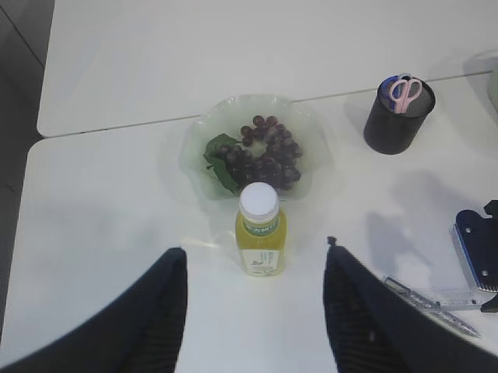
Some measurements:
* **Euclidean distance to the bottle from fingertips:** 27.5cm
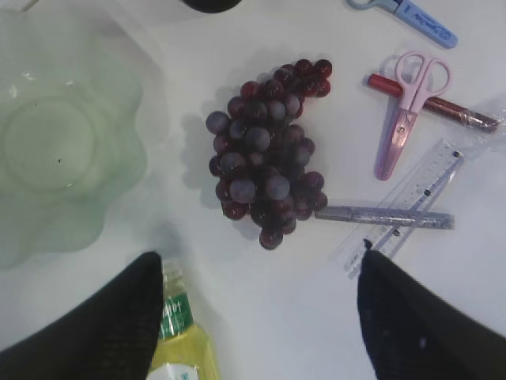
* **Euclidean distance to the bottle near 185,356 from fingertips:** 22.4cm
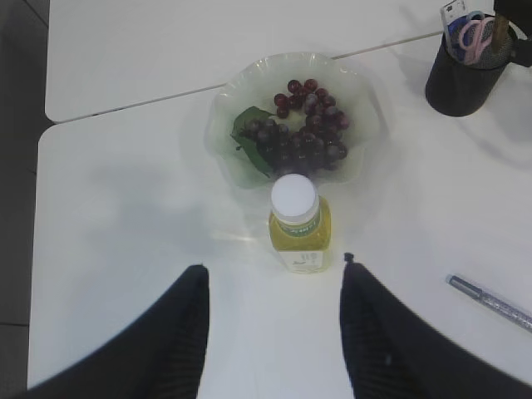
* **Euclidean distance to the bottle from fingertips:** 21.3cm
